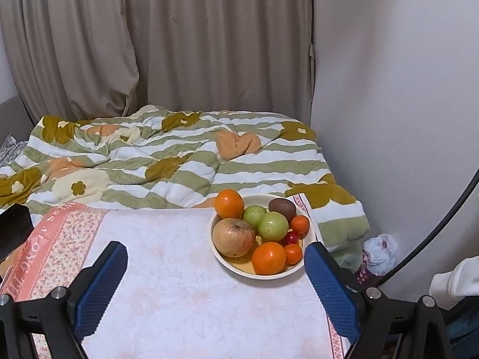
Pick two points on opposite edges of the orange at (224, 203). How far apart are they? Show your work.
Actual size ~ 5.5 cm
Opposite edges: (213, 204), (243, 203)
Size in the image = sqrt((243 - 213)**2 + (204 - 203)**2) = 30 px
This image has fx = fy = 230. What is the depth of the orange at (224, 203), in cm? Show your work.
Depth = focal length * actual size / size in the image = 230 * 5.5 / 30 = 42.2 cm
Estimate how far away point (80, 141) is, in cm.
102.7
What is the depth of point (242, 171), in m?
0.905
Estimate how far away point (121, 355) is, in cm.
25.0
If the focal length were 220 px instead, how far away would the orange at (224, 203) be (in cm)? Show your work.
Depth = focal length * actual size / size in the image = 220 * 5.5 / 30 = 40.3 cm
